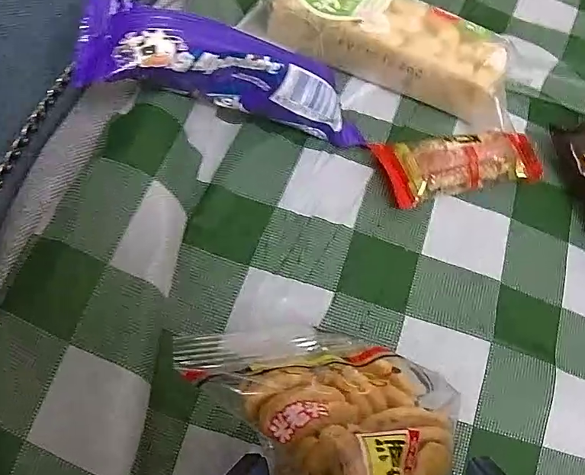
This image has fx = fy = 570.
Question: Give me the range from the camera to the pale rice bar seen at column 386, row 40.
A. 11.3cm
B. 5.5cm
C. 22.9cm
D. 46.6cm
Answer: C. 22.9cm

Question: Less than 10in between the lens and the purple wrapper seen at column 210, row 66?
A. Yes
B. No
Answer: A. Yes

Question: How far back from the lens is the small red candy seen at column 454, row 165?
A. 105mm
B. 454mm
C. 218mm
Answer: C. 218mm

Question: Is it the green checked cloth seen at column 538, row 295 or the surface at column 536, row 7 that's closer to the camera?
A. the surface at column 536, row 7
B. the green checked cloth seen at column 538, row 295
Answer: B. the green checked cloth seen at column 538, row 295

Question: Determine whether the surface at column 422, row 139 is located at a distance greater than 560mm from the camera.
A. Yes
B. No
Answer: B. No

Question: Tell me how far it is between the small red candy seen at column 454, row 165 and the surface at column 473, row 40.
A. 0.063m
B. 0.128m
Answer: A. 0.063m

